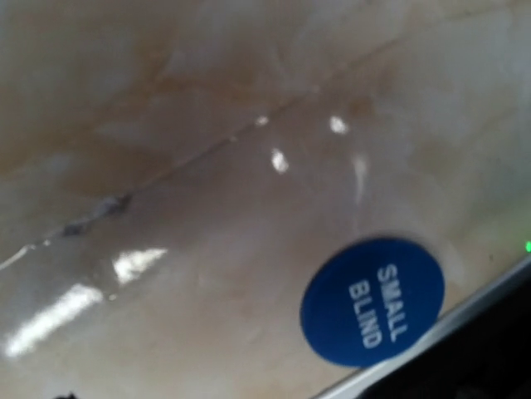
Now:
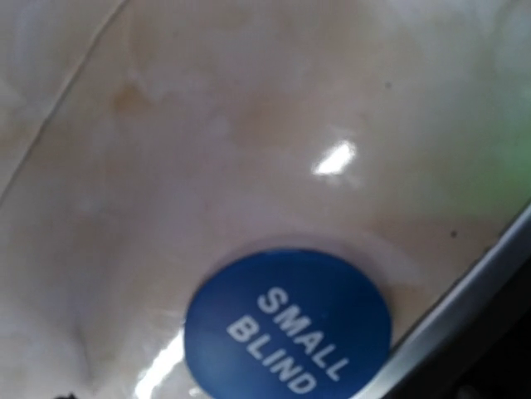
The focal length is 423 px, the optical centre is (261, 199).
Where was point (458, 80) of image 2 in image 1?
[527, 166]
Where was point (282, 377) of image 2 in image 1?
[363, 332]
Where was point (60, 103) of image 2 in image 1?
[315, 90]
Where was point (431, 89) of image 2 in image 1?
[513, 167]
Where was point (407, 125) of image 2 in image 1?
[495, 184]
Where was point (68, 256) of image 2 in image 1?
[261, 204]
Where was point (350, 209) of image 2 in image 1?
[449, 225]
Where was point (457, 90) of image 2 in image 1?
[524, 172]
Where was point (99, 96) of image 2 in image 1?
[345, 98]
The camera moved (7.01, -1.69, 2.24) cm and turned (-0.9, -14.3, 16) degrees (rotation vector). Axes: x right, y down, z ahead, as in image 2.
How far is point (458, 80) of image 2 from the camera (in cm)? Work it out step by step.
Same point in image 1: (527, 166)
Lens distortion: too large to triangulate
Depth: about 7.8 cm
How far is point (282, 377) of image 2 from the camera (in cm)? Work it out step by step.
Same point in image 1: (363, 332)
Lens distortion: too large to triangulate
Depth: about 9.7 cm
